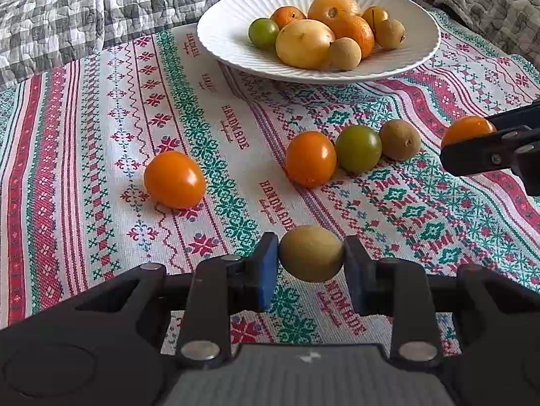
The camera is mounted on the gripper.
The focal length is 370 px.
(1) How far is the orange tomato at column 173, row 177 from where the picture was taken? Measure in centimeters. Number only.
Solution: 19.9
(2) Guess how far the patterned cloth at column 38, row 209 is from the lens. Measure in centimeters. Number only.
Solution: 19.4
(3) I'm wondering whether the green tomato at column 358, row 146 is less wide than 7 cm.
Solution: Yep
